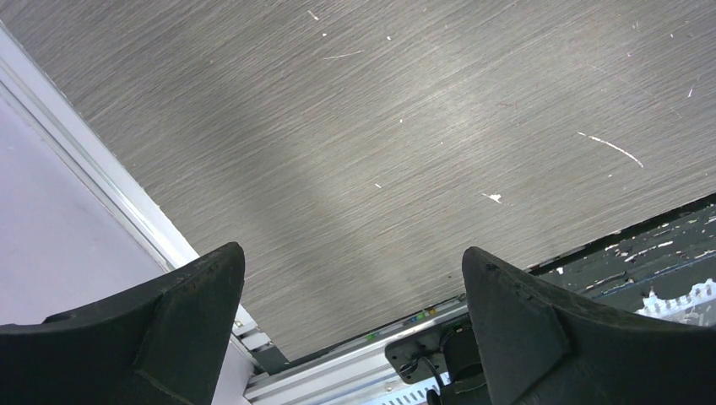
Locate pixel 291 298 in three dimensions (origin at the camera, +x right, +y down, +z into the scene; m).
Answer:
(-0.080, 0.113, 0.441)

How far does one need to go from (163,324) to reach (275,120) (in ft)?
0.940

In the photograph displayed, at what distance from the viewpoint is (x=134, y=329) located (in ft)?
0.249

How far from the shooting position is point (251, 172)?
1.223 feet

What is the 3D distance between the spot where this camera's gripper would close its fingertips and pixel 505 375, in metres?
0.071

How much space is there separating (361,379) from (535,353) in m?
0.454

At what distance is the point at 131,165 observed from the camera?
37.3cm

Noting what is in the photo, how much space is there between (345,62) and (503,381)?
0.289 m

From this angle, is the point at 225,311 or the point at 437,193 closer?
the point at 225,311

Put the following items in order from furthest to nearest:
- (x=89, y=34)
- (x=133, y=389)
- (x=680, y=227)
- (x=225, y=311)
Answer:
1. (x=680, y=227)
2. (x=89, y=34)
3. (x=225, y=311)
4. (x=133, y=389)

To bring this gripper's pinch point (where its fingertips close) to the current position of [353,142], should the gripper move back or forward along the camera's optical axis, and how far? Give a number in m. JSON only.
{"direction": "forward", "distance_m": 0.207}

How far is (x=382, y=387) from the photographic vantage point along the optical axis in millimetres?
497

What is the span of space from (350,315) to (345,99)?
258 mm

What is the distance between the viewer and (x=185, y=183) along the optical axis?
1.247 ft

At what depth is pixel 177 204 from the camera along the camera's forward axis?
39.1 cm

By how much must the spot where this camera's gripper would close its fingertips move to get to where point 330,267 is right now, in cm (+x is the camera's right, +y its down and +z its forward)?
(-2.9, 5.5, 27.1)

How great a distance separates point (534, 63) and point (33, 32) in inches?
17.57

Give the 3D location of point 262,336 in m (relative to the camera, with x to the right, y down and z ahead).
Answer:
(-0.126, 0.173, 0.479)

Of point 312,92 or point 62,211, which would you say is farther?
point 62,211

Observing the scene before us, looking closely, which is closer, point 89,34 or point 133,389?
point 133,389

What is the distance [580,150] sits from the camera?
0.354 meters

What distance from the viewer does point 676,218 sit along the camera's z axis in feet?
1.254

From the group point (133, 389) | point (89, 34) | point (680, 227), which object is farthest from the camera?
point (680, 227)

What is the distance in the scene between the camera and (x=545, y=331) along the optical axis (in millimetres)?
82

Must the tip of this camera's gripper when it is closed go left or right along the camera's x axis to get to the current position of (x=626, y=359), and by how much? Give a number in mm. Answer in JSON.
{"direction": "right", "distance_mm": 45}

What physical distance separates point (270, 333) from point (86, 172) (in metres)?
0.284

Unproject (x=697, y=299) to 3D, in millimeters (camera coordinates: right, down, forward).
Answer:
(396, 110, 420)
